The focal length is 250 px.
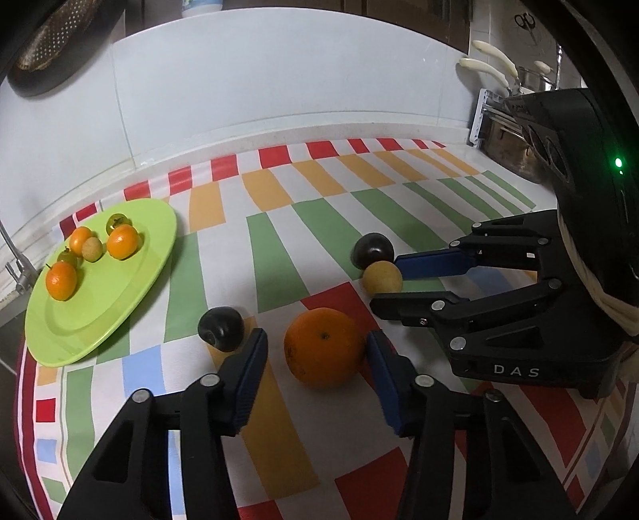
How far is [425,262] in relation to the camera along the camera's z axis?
0.154 m

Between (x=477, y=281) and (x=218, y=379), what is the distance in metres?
0.198

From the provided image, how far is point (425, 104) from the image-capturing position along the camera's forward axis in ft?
1.275

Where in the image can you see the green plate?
(100,320)

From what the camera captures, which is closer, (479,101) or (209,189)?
(209,189)

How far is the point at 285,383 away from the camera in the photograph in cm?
12.5

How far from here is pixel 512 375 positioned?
0.207 feet

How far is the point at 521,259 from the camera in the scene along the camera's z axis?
10.9 cm

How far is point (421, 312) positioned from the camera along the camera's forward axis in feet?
0.387

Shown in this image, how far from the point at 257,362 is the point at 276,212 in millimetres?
169

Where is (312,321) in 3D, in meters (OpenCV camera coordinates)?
(-0.002, 0.024, 0.115)

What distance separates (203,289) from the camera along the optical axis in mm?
170

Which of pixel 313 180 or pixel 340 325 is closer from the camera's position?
pixel 340 325

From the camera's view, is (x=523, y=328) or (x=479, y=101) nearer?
(x=523, y=328)

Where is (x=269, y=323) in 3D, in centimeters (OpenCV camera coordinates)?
(-3.0, 3.3, 15.1)

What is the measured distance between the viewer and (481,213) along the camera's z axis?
0.249 metres

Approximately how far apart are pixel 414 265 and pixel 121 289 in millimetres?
234

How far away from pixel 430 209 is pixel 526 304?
0.194 m
